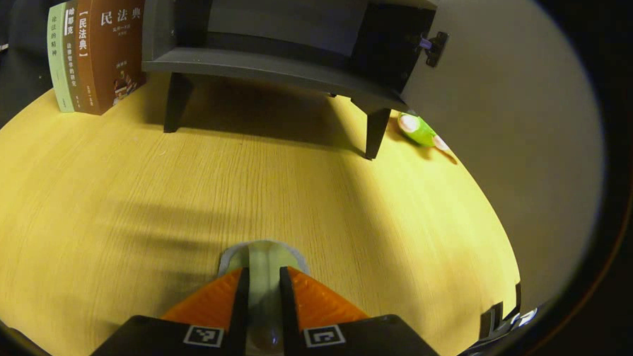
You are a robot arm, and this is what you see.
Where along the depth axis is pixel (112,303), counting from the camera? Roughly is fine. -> 10 cm
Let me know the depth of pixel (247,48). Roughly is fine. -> 29 cm
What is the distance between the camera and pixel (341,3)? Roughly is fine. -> 36 cm
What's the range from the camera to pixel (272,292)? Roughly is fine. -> 12 cm
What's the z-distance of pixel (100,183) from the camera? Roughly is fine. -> 17 cm
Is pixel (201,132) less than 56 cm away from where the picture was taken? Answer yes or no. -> yes
